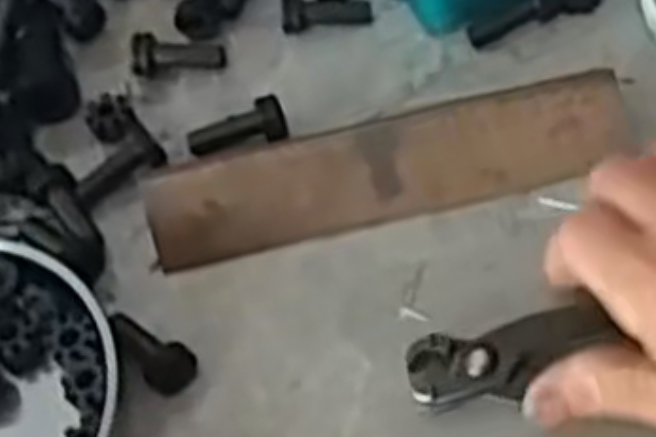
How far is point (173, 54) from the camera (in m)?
0.51
